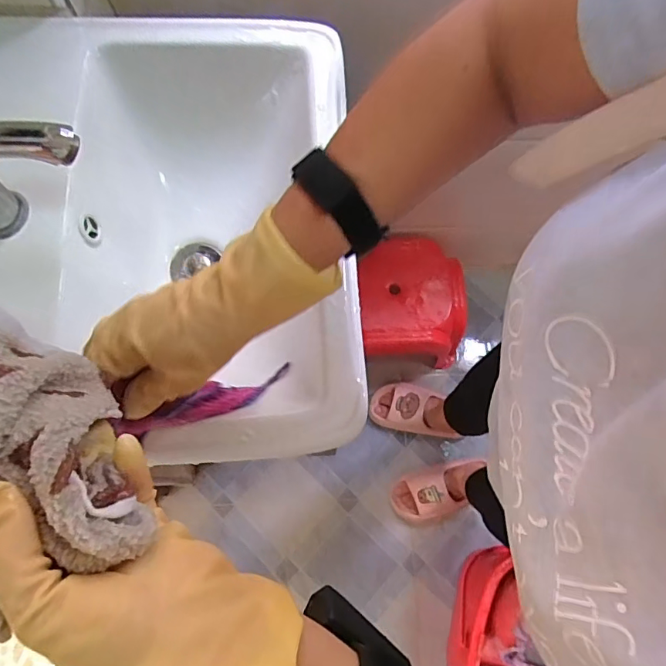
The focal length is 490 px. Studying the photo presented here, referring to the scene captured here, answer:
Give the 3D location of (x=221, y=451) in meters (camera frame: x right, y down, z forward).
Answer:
(-0.087, 0.093, 0.379)

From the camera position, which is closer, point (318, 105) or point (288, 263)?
point (288, 263)

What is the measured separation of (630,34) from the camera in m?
0.181

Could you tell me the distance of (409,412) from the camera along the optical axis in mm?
1186

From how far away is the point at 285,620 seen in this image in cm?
21.9

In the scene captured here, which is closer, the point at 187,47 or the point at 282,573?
the point at 187,47

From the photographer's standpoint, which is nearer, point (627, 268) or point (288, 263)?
point (627, 268)

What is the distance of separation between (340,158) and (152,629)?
25.2 centimetres

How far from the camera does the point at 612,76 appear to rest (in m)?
0.200

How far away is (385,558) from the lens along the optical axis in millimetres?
1180

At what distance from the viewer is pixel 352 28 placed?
2.041ft

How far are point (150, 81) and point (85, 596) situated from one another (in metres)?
0.487

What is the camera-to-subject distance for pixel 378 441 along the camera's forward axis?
1259mm

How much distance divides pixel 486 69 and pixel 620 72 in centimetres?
7.5

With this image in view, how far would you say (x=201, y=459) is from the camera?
380 millimetres

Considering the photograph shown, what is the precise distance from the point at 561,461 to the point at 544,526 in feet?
0.098

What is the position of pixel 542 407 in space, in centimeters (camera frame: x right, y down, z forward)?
(9.5, 3.4, 21.7)

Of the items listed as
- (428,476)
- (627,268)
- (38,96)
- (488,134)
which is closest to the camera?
(627,268)

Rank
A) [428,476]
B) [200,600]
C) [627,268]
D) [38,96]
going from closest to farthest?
[627,268]
[200,600]
[38,96]
[428,476]

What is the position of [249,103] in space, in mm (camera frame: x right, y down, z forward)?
(-89, -246, 532)

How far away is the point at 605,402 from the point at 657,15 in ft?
0.464

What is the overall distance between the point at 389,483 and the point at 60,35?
41.74 inches

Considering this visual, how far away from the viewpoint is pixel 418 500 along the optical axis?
115.4 cm
